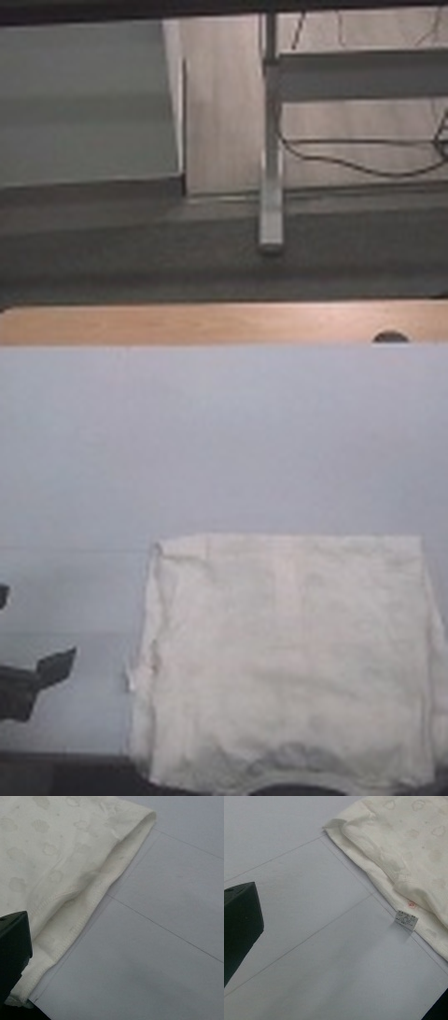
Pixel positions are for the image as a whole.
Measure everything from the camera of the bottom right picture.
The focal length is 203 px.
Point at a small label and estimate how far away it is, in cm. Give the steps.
Position in the image: (405, 920)
Edges: (396, 915), (416, 925)
Size in the image = sqrt((416 - 396)^2 + (925 - 915)^2) = 22 px
Actual size ≈ 2.0 cm
Depth = focal length * actual size / size in the image = 203 * 2.0 / 22 = 18.5 cm
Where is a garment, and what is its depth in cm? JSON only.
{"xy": [440, 844], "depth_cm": 24.2}
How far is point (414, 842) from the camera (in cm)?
24.3
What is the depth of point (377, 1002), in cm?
15.9
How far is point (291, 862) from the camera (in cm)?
21.2
